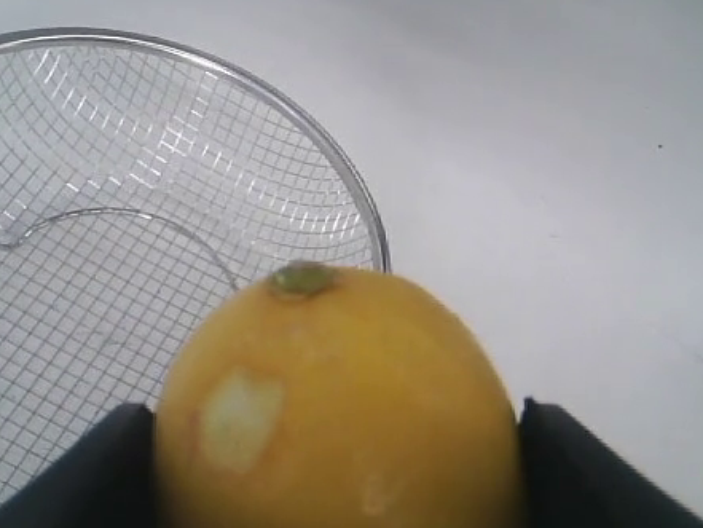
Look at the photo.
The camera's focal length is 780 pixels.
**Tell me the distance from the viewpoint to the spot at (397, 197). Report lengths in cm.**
41.6 centimeters.

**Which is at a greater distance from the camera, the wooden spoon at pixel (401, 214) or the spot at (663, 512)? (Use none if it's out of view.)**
none

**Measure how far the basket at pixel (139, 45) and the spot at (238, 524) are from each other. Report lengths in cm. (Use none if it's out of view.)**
26.0 centimeters.

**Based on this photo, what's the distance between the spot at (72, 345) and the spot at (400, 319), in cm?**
22.8 centimeters.

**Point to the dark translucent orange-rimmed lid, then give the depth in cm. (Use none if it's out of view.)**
none

